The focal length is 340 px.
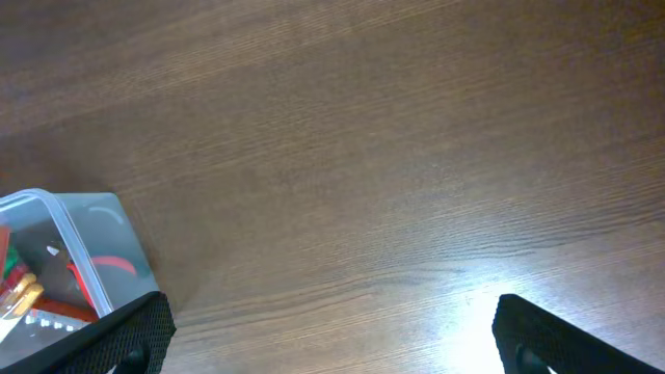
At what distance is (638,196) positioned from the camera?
355 millimetres

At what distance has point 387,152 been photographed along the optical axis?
0.357 m

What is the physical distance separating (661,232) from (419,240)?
0.258 m

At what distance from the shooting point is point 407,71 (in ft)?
1.151

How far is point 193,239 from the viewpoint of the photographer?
1.207 feet

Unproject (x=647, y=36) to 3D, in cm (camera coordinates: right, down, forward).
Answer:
(32.6, -15.3, 34.3)

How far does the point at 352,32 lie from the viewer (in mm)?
349

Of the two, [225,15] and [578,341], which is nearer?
[578,341]

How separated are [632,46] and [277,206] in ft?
1.322

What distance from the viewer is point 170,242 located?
0.369 m

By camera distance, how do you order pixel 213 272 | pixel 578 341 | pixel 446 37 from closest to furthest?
pixel 578 341, pixel 446 37, pixel 213 272

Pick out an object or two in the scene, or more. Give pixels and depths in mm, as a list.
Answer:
- container (89,234): 295 mm

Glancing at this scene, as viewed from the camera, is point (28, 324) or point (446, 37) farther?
point (28, 324)

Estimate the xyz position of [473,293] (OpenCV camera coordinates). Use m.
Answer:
(0.157, 0.117, 0.366)

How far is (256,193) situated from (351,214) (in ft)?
0.345

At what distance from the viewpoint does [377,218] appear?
362 millimetres

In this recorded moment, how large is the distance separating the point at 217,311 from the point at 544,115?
410mm

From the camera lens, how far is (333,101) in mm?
355
